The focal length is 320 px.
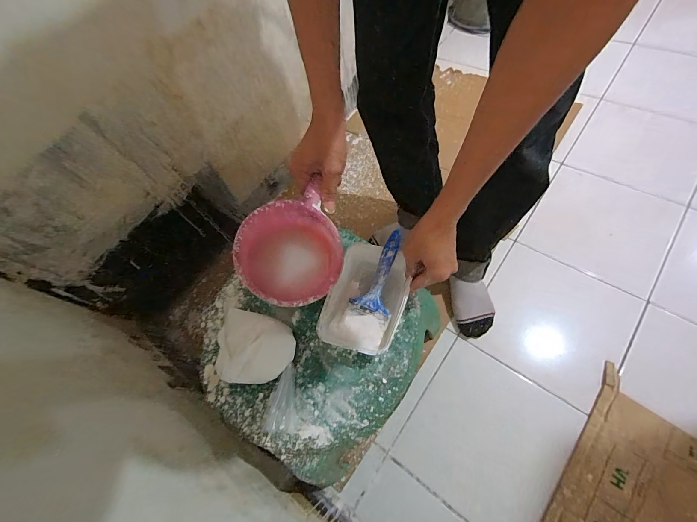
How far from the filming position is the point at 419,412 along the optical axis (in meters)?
0.702

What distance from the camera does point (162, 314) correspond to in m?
0.874

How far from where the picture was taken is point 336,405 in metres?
0.482

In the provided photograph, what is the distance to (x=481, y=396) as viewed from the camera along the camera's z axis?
27.69 inches

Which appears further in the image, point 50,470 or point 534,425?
point 534,425

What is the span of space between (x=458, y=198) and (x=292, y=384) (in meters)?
0.366

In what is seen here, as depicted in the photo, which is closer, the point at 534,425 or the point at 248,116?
the point at 534,425

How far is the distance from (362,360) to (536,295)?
563mm

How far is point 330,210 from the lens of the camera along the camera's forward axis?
0.444 metres

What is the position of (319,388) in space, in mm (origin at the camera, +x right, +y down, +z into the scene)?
(-46, 199, 498)

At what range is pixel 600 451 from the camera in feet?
1.972

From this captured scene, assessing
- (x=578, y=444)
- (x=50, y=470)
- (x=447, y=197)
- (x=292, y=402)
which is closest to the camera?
(x=447, y=197)

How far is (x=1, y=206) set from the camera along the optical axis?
0.502 m

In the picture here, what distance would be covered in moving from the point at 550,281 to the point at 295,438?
73.0 cm

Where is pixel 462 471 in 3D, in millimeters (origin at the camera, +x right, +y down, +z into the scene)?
(231, 427, 644)

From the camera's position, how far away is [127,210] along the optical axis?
26.38 inches

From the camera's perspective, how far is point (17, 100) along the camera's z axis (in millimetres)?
467

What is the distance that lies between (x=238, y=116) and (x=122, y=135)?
27.2cm

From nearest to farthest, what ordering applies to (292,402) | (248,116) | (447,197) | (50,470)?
1. (447,197)
2. (292,402)
3. (50,470)
4. (248,116)

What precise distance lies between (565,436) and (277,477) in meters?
0.571

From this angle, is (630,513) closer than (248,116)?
Yes

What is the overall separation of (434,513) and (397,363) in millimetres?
365

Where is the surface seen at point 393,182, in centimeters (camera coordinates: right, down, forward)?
(10.1, -17.7, 71.5)
